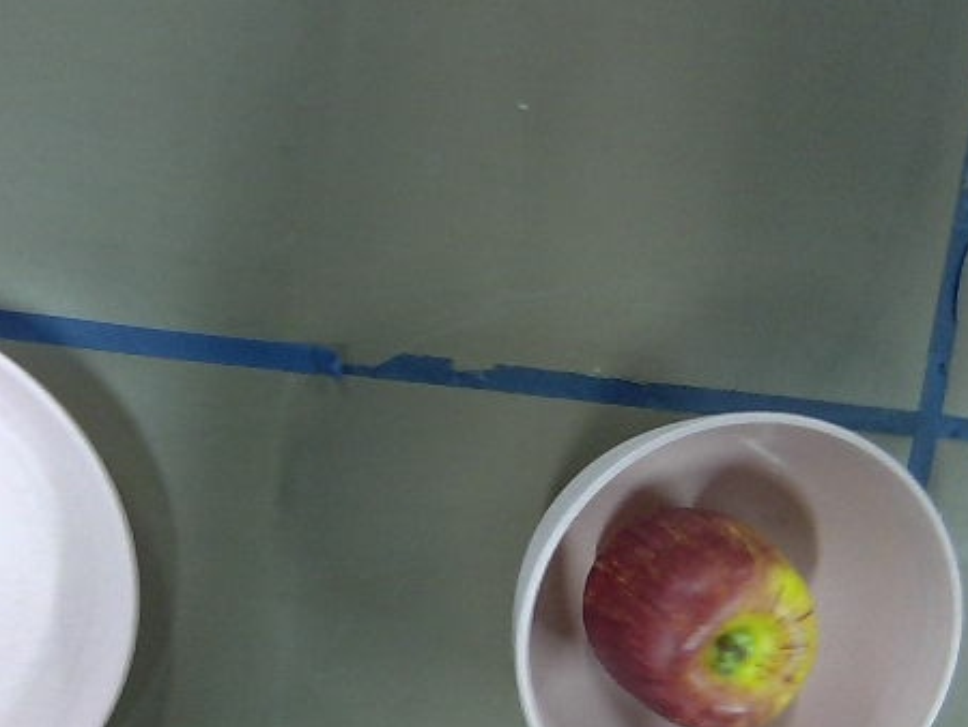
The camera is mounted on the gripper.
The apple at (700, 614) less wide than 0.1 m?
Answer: Yep
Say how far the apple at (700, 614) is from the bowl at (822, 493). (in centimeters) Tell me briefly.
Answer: The distance from the apple at (700, 614) to the bowl at (822, 493) is 7.0 cm.
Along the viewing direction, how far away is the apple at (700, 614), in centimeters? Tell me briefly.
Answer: The estimated depth of the apple at (700, 614) from the camera is 32.8 cm.
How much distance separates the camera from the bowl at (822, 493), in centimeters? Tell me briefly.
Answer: Relative to the camera, the bowl at (822, 493) sits at a depth of 35.4 cm.
